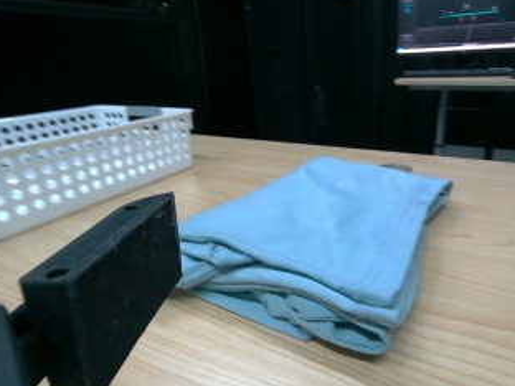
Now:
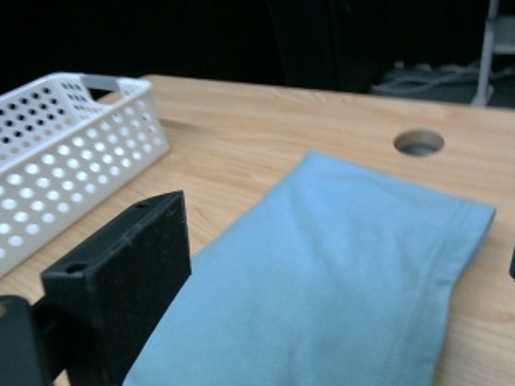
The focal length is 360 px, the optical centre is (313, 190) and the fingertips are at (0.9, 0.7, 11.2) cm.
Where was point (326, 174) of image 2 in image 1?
[330, 166]
